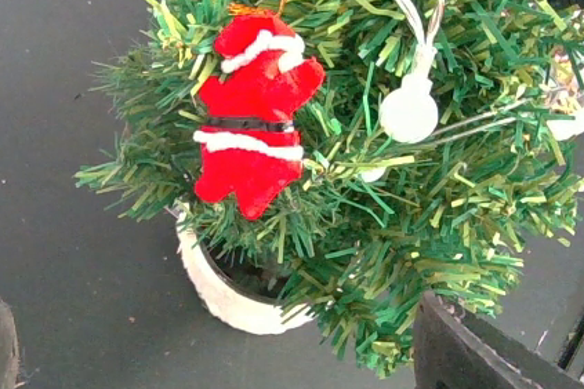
### If the frame were rotated by two half-turns, where would the white ball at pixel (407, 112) sit relative to the red Santa, right or left?
Right

### If I exchange the positions of the red Santa and the white ball, which way does the red Santa travel in this photo, right or left?
Right

